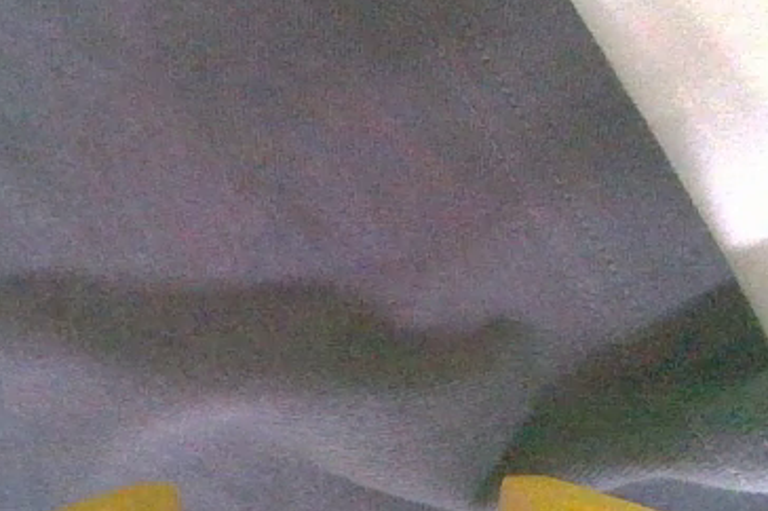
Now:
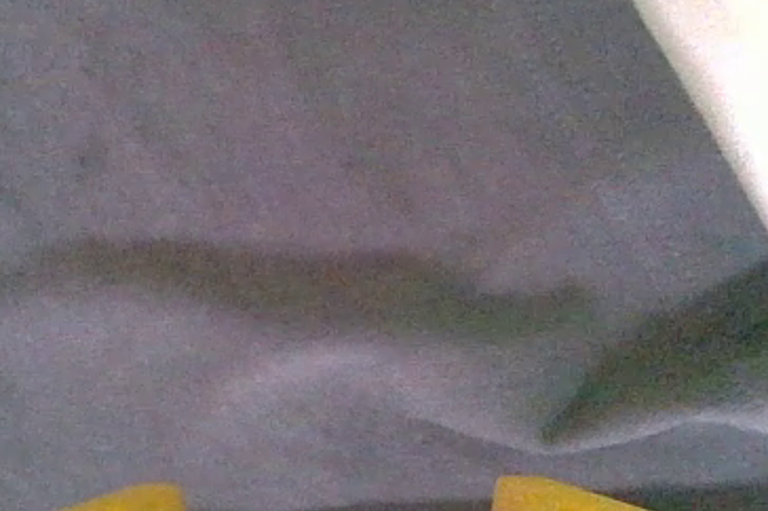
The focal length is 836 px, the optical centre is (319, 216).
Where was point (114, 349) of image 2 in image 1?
out of view
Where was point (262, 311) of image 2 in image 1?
[152, 355]
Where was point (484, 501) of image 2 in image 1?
out of view
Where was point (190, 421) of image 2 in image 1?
[77, 480]
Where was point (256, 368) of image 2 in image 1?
[148, 419]
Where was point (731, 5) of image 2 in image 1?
out of view
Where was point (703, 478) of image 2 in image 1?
out of view
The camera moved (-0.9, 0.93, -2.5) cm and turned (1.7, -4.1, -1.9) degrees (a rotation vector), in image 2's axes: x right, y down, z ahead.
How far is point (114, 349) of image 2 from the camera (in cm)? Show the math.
Same point in image 1: out of view, so can't triangulate
Depth ≈ 20.2 cm
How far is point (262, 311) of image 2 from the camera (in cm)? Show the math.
Same point in image 1: (152, 355)
Lens distortion: small
Corrected for the turn = (152, 355) rotated by (-1.7, 4.1, 1.9) degrees = (208, 374)
Parallax in y = 374 - 311 = 63 px
Pixels from centre = 374 - 216 = 158 px
Depth = (focal length · move down - pixels from centre · move ahead) / parallax = (836 · 0.93 - 158 · (-2.5)) / 63 = (777.48 - (-395)) / 63 = 1172.48 / 63 = 18.6 cm
